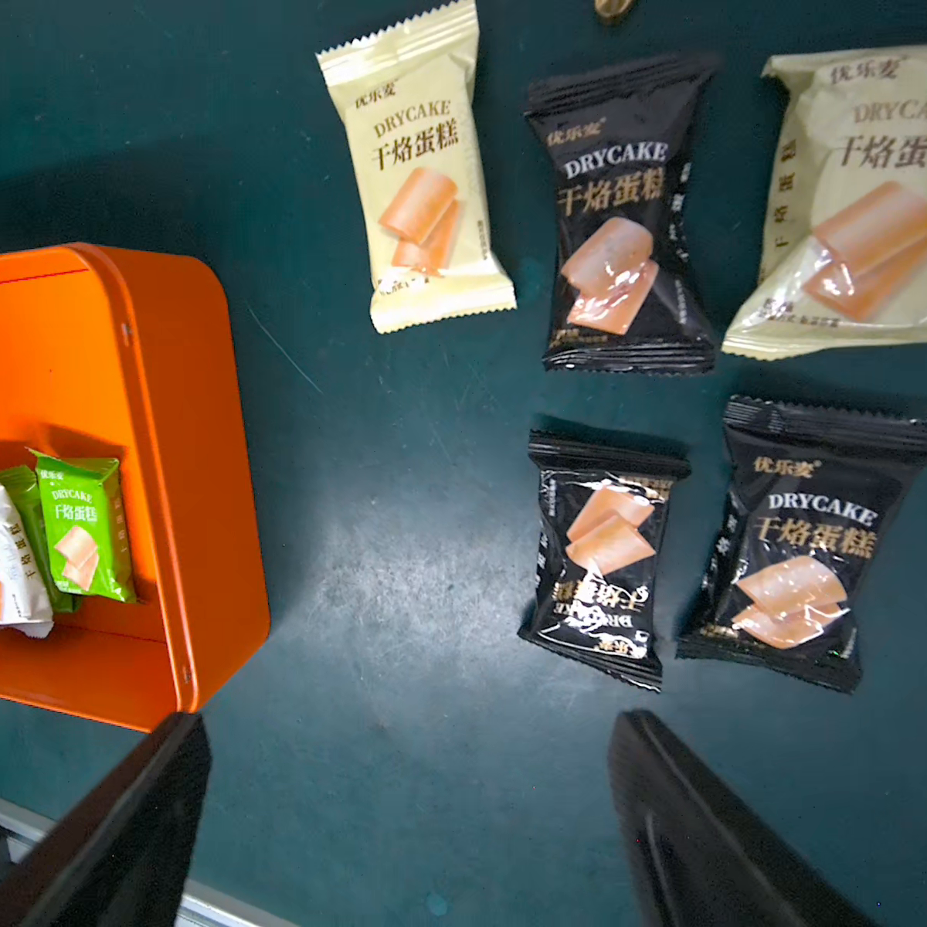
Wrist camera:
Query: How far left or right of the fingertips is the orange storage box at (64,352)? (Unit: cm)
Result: 17.7 cm to the left to line up with the orange storage box at (64,352).
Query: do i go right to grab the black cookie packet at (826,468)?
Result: yes
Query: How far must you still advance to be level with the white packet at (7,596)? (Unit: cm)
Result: Something like 15.0 cm.
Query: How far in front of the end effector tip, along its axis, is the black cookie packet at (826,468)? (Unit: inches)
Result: 3.1 in ahead.
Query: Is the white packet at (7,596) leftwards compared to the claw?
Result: yes
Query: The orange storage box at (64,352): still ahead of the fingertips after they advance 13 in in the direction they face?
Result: no
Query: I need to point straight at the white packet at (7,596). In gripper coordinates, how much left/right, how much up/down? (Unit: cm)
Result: The sideways and vertical offset from the gripper's axis to the white packet at (7,596) is 20.8 cm to the left and 9.7 cm down.
